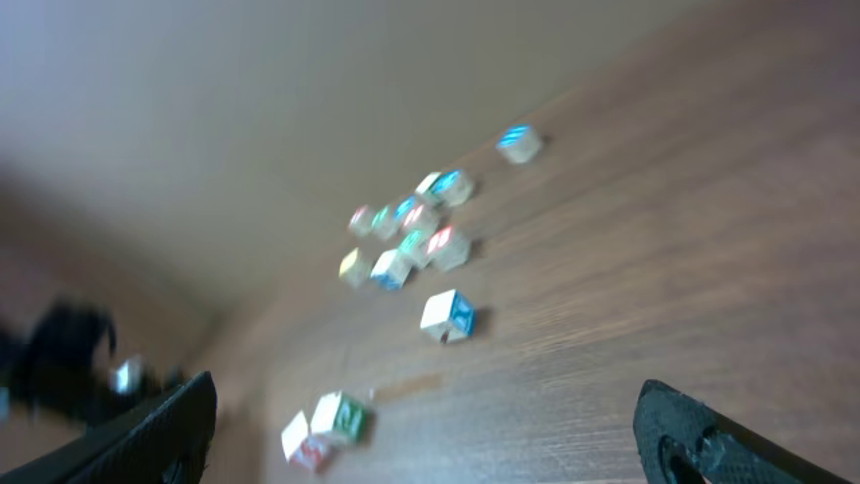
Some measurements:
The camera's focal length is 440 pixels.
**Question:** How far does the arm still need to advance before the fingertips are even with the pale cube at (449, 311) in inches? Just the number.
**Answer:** 9

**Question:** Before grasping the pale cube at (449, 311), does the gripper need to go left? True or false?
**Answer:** false

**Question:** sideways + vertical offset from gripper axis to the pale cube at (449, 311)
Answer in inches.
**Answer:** right 1, down 5

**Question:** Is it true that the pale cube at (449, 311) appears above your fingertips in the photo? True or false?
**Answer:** true

